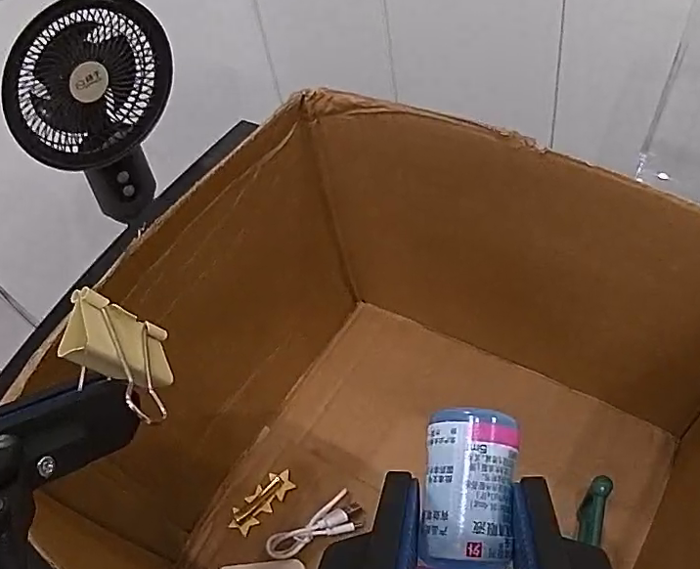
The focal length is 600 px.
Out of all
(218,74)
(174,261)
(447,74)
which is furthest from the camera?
(218,74)

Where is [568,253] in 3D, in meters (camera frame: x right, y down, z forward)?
(0.119, -0.018, 0.316)

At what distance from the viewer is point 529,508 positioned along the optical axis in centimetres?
9.8

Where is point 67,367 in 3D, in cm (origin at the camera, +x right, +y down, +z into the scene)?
(-14.1, 3.7, 27.3)

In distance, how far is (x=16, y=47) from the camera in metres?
0.608

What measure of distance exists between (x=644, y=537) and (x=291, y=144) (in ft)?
1.122

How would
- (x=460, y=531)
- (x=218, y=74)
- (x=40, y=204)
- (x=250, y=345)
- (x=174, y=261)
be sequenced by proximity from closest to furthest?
1. (x=460, y=531)
2. (x=174, y=261)
3. (x=250, y=345)
4. (x=40, y=204)
5. (x=218, y=74)

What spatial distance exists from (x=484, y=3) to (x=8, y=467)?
127.6cm

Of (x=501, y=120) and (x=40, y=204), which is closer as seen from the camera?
(x=40, y=204)

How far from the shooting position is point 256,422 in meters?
0.438

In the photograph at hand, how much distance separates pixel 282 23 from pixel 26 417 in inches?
63.11

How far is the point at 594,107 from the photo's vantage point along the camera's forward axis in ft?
3.904

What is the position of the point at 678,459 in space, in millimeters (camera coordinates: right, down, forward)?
(221, 118, 352)

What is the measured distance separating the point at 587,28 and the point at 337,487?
104.0cm

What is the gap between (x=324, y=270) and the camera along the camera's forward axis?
44.6 centimetres

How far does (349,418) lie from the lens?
0.438 metres

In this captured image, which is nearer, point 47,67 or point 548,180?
point 548,180

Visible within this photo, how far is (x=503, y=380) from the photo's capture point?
0.432 meters

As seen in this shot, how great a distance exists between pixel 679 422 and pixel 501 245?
0.181 meters

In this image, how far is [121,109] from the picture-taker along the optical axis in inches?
29.45

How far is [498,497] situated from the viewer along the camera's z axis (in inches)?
4.19

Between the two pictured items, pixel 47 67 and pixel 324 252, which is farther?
pixel 47 67

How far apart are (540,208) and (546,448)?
18.3 centimetres
